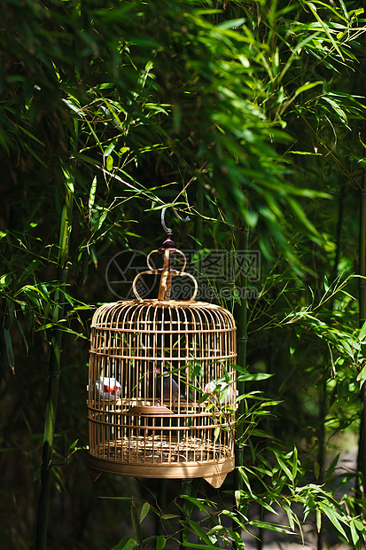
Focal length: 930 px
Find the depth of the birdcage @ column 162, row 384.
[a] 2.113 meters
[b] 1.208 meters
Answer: a
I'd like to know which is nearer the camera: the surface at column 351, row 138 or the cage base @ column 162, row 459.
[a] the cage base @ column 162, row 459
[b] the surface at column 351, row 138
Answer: a
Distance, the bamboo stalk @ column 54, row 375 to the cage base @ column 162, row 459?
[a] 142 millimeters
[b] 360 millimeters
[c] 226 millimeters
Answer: b
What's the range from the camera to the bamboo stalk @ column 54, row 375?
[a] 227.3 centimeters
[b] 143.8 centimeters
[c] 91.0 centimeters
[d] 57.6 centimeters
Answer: a
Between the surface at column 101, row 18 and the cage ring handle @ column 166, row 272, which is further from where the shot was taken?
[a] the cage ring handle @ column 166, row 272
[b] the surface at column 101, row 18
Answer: a
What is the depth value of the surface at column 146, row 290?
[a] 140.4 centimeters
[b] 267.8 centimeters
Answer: b
